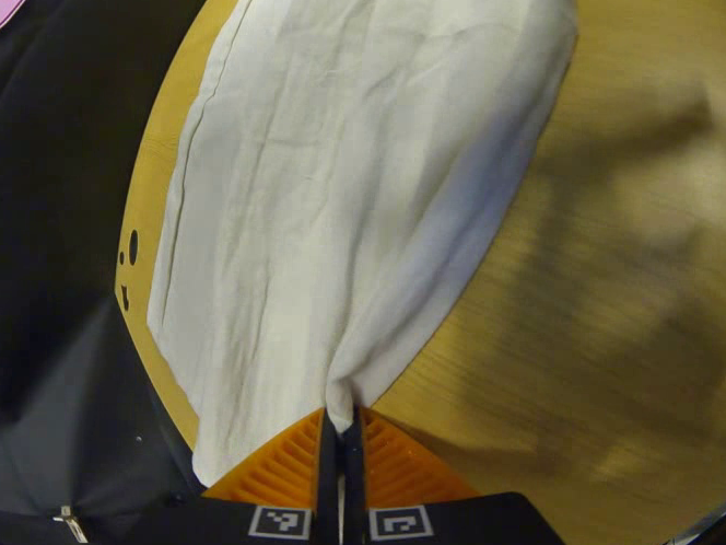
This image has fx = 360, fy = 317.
depth of pixel (201, 338)

Around 25.1 centimeters.

Quick one: depth of pixel (409, 409)?

Around 13.2 centimeters.

Which one's further back, pixel (536, 32) or pixel (104, 475)?

Pixel (104, 475).

How far does the camera sit from pixel (287, 440)?

Around 11.8 centimeters.

Which of pixel (319, 200) or pixel (85, 364) is the shorter distance from the camera?

Pixel (319, 200).

Pixel (201, 338) and pixel (287, 440): distance?

Around 16.6 centimeters.

